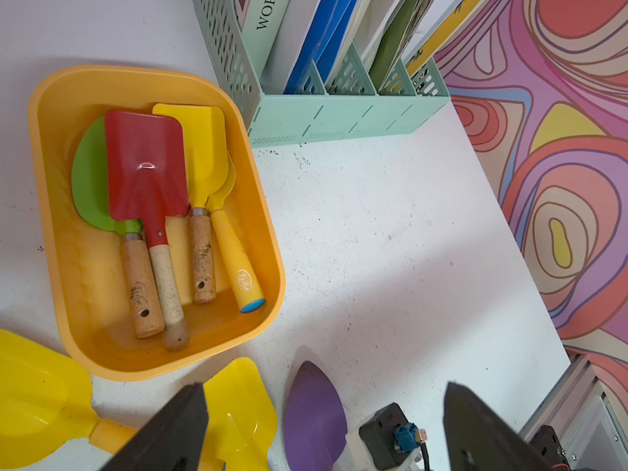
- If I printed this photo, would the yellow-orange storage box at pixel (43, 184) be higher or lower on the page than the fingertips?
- higher
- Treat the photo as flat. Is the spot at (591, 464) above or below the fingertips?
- below
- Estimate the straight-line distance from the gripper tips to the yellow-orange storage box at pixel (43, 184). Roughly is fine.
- roughly 25 cm
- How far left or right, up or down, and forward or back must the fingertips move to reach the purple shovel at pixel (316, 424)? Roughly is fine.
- 1 cm left / 22 cm down / 13 cm forward
